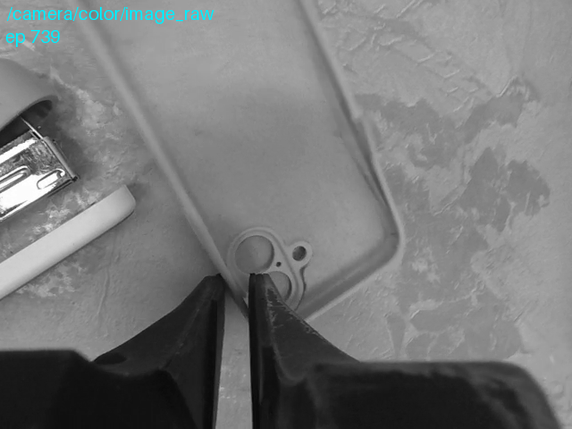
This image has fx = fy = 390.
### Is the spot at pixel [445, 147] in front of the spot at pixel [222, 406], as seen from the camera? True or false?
False.

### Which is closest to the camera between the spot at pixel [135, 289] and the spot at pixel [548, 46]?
The spot at pixel [135, 289].

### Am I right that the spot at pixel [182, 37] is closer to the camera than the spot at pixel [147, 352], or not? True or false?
False.

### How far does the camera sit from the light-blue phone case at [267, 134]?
About 15.1 cm.

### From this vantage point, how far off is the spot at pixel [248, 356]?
About 15.9 cm.

